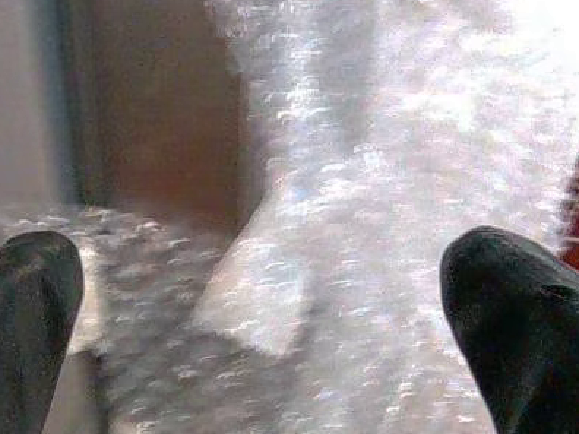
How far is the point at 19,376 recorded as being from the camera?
0.07m

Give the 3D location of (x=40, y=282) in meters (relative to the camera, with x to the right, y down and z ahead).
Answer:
(-0.035, 0.009, 0.080)

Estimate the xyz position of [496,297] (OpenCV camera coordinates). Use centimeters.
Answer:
(2.9, 1.1, 8.8)

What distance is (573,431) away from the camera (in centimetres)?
7.0

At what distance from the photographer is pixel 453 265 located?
0.334ft

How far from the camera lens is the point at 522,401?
80 millimetres

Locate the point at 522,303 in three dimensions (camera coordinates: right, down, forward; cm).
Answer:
(3.0, 1.1, 8.1)

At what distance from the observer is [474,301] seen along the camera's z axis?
3.73 inches

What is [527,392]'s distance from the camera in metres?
0.08

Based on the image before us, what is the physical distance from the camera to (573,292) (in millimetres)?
77

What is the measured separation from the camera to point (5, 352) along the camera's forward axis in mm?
67

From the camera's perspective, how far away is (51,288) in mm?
85
